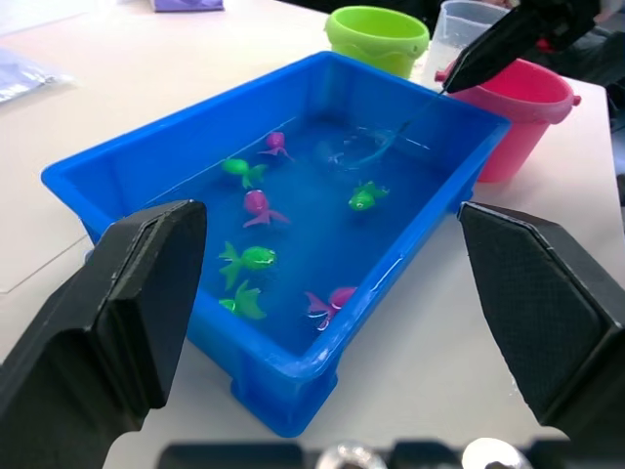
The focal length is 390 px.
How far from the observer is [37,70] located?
441 millimetres

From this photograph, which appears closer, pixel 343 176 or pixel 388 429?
pixel 388 429

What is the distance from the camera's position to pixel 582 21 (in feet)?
0.837

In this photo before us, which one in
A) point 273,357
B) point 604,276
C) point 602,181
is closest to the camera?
point 604,276

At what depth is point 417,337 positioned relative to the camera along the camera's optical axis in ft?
0.772

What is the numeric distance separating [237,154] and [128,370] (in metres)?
0.275

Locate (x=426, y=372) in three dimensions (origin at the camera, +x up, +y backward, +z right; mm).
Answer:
(-81, -221, 68)

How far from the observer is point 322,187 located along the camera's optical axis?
319 millimetres

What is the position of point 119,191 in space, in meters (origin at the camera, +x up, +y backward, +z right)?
(0.027, -0.244, -0.121)

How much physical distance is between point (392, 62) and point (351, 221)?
19.6cm

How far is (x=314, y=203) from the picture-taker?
30.2 centimetres

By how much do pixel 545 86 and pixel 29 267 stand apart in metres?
0.440

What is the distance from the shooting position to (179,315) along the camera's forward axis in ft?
0.248

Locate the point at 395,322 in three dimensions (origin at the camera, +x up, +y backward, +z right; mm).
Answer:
(-56, -239, 54)

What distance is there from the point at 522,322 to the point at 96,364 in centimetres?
7.4

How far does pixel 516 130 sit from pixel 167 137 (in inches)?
10.67

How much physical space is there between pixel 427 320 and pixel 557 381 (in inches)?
7.32

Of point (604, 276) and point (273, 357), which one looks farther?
point (273, 357)

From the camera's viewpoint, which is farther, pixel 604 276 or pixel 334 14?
pixel 334 14

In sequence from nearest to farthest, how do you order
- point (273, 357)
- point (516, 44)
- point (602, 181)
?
point (273, 357)
point (516, 44)
point (602, 181)

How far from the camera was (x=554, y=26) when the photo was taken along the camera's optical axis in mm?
257

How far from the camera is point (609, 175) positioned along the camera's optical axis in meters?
0.402

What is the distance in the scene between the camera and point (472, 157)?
25.2 centimetres
